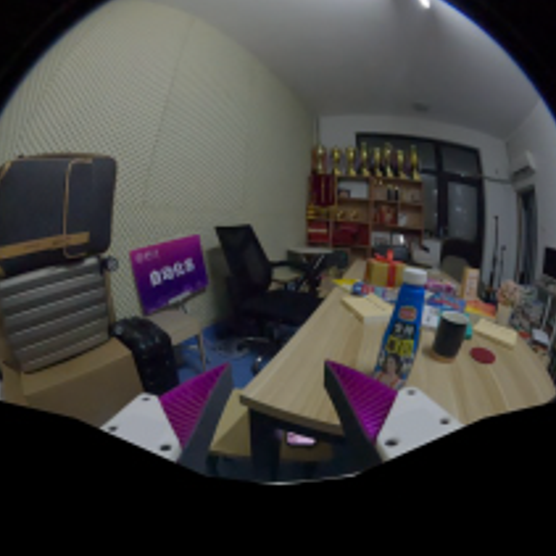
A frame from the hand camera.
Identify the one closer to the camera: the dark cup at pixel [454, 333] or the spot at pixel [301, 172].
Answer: dark cup at pixel [454, 333]
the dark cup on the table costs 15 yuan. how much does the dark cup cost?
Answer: 15 yuan
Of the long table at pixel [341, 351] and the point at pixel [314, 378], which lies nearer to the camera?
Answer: point at pixel [314, 378]
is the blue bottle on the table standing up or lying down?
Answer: standing upright
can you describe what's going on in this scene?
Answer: it's an office-like room seen from a gripper, with a light wooden table covered in assorted items on the right. there's a black office chair, a purple sign and stacked cases on the left. shelves with a row of gold trophies stand at the back.
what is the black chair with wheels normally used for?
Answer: it's for sitting on, usually while working at a desk.
